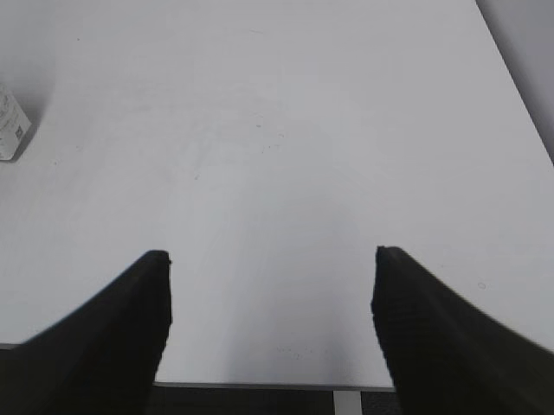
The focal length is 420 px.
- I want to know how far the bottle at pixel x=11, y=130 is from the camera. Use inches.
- The bottle at pixel x=11, y=130 sits about 16.4 in away.
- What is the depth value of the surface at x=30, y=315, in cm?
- About 33.9 cm.
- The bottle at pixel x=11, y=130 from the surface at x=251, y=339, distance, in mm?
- Estimated: 307 mm.
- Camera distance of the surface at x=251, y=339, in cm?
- I'd say 33.6 cm.
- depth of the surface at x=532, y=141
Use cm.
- Looks like 47.5 cm.
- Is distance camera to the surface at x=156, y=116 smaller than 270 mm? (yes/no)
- No
